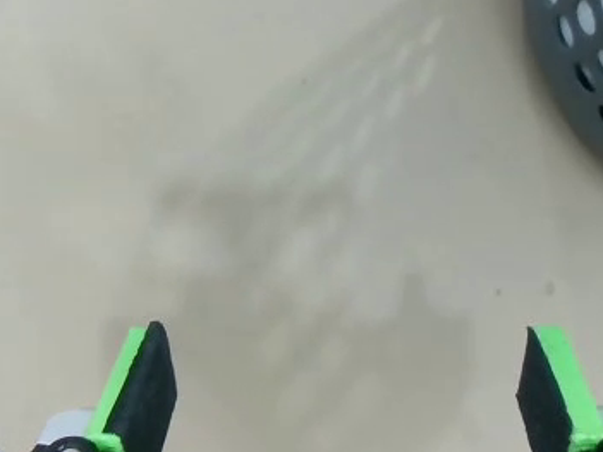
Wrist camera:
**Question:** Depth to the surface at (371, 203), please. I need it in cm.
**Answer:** 26.1 centimetres

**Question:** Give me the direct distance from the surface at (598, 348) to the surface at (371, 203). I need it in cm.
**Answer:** 13.2 centimetres

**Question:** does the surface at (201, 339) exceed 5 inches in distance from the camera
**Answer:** Yes

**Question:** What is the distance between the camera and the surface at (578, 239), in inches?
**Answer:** 10.6 inches

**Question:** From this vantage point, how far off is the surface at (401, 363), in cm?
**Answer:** 26.2 centimetres

